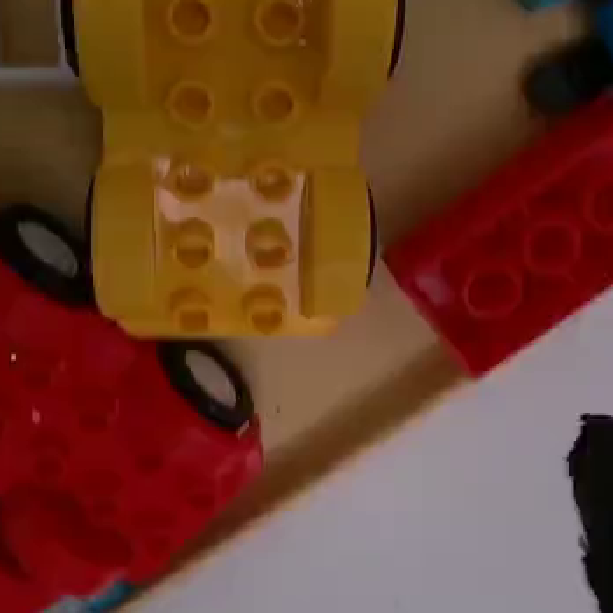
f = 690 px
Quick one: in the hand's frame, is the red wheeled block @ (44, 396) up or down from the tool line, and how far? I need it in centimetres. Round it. Down: 3 centimetres
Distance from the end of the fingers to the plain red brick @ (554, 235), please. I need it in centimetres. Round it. 9 centimetres
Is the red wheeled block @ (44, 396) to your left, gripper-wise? Yep
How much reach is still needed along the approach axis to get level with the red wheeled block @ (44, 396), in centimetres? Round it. 4 centimetres
